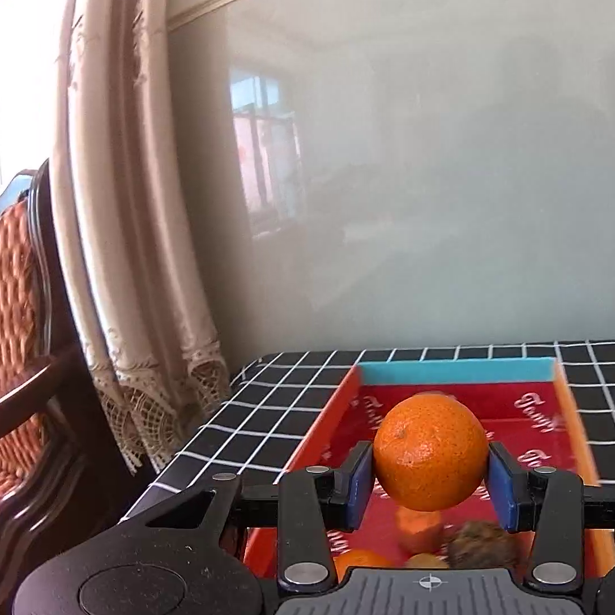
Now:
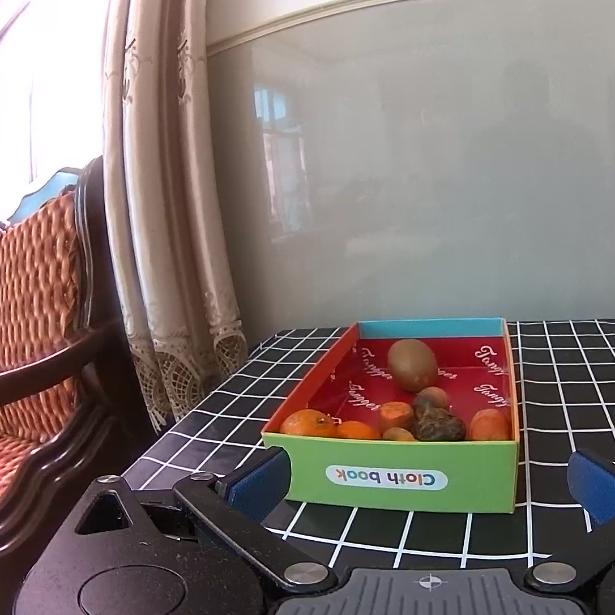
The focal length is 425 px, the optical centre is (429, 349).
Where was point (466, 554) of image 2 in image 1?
out of view
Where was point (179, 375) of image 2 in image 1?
[149, 413]
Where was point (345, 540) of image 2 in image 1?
out of view
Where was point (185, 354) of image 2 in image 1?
[154, 387]
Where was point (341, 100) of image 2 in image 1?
[329, 70]
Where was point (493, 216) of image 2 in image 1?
[523, 211]
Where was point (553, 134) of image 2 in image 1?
[595, 110]
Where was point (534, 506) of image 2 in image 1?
out of view
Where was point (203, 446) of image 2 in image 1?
hidden
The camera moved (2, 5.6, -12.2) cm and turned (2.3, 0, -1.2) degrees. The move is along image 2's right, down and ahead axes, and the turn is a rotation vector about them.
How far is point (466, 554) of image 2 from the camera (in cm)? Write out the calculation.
In image 1: out of view, so can't triangulate
Estimated depth ≈ 22.9 cm
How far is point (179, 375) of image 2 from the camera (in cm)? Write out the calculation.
In image 1: (149, 413)
Lens distortion: too large to triangulate
Estimated depth ≈ 60.6 cm
